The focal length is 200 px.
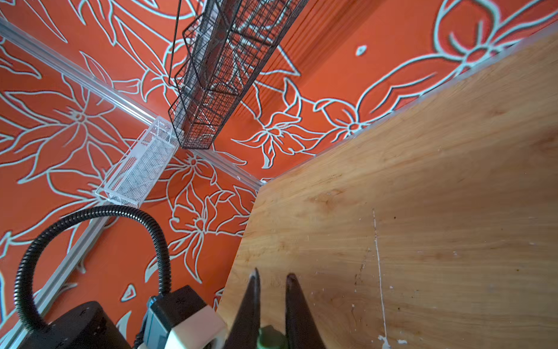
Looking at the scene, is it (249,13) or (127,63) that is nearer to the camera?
(249,13)

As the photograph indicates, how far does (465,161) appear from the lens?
0.27m

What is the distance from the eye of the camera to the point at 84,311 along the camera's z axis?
0.17 m

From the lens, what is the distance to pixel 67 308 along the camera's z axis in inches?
19.90

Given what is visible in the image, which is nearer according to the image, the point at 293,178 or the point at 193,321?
the point at 193,321

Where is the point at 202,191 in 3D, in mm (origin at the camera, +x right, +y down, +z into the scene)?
(-303, 61, 781)

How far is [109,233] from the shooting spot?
1.943 feet

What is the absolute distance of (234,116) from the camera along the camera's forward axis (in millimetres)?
620

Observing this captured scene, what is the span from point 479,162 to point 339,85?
0.27m

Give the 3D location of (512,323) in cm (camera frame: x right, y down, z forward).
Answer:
(20.0, 11.9, 18.1)

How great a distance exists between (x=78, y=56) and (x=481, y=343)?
1.03m

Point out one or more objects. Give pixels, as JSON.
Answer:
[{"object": "black ribbed cable conduit", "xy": [96, 210]}]

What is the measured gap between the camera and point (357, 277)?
315mm

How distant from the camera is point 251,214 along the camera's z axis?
0.80m

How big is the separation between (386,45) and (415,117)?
13.0cm

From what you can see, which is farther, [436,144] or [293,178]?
[293,178]

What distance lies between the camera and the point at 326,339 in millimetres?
308

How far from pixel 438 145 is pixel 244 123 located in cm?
48.6
